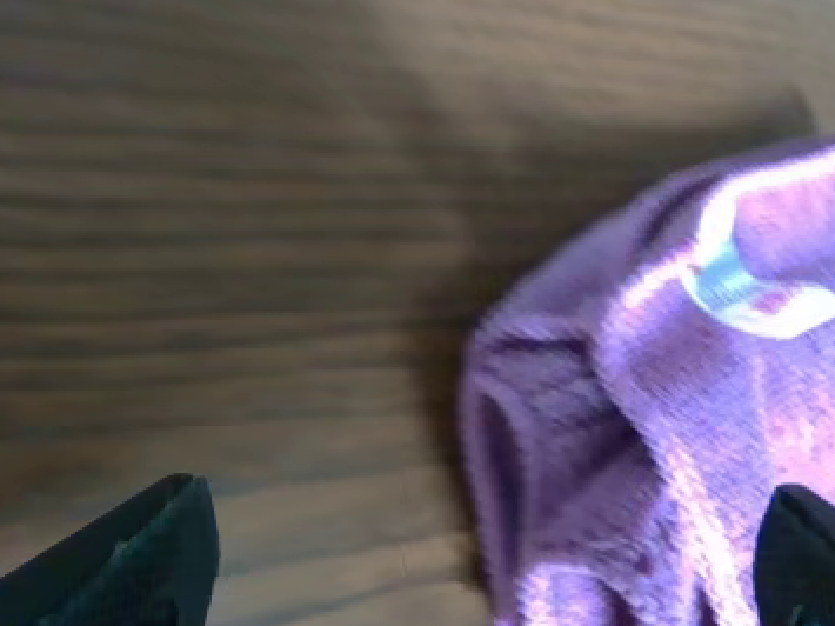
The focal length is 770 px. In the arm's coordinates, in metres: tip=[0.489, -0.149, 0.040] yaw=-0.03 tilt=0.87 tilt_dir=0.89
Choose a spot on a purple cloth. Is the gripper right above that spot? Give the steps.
Purple cloth: pixel (645, 413)
Spot straight below the gripper: (316, 482)
Offset right in the picture ≈ 0.037 m
Offset up in the picture ≈ 0.013 m
Picture right, in the arm's axes = (cos(yaw), sin(yaw)) = (cos(-0.03), sin(-0.03)) = (1.000, -0.030)
Picture up, in the arm's axes = (-sin(yaw), cos(yaw)) = (0.030, 1.000)
Move = offset right × picture right + offset up × picture up = 0.037 × (1.000, -0.030) + 0.013 × (0.030, 1.000) = (0.037, 0.012) m
Target = tip + move = (0.489, -0.149) + (0.037, 0.012) = (0.526, -0.137) m
Distance to move = √(0.037² + 0.012²) = 0.039 m
Lined up (within 0.02 m)? 0.039 ≥ 0.02, so no
